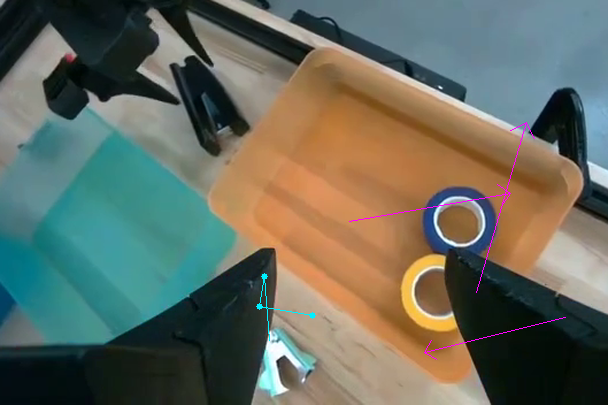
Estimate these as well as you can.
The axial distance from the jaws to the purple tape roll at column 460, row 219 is 21.9 cm.
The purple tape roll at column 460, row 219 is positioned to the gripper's right.
